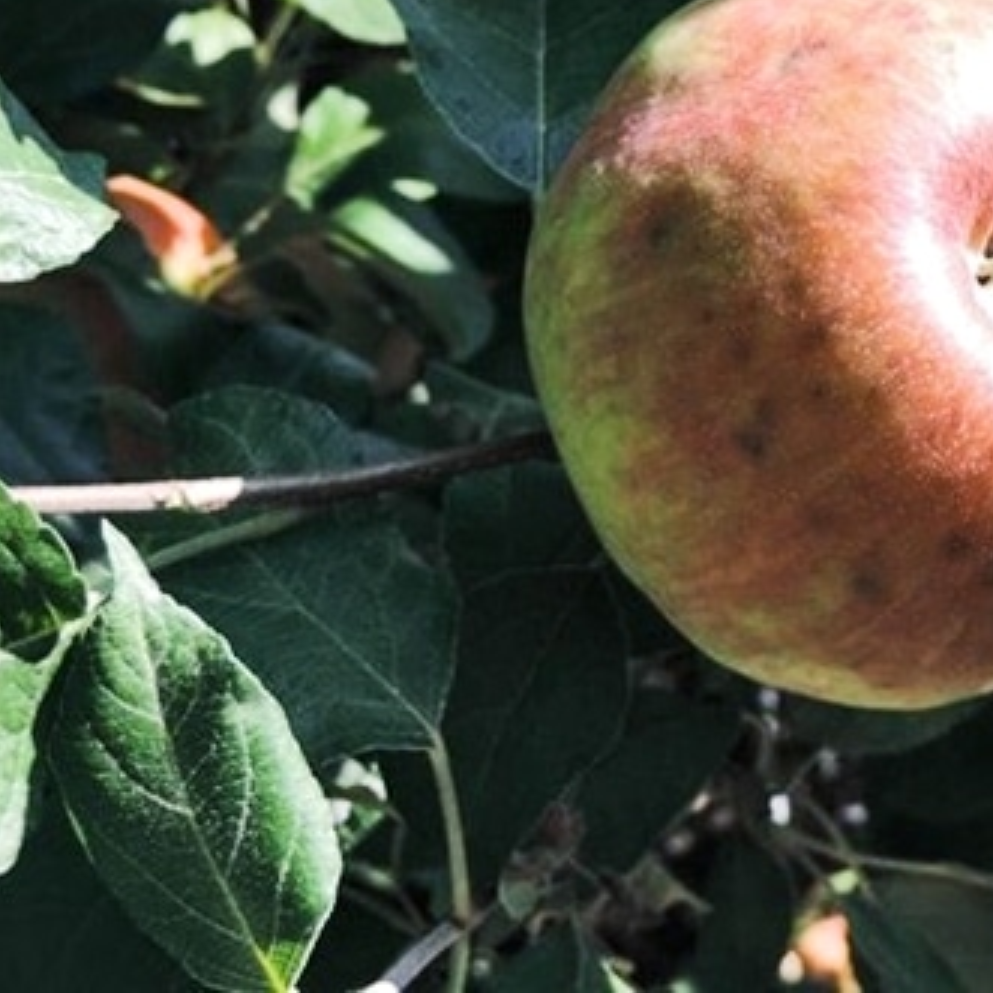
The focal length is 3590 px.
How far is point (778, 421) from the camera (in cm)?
36.8
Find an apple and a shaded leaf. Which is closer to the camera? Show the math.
Apple: pixel (895, 322), depth ≈ 36.8 cm
Shaded leaf: pixel (526, 652), depth ≈ 42.3 cm
Compare the depths: 36.8 < 42.3
Answer: apple
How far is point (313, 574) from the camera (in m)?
0.403
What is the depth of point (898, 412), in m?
0.367
